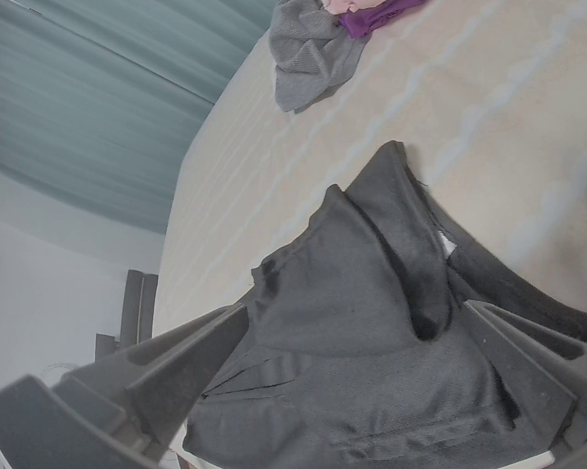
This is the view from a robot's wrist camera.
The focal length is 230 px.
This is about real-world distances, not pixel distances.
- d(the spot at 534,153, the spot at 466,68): 9.4 cm
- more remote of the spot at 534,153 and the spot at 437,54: the spot at 437,54
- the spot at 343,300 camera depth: 17.6 cm
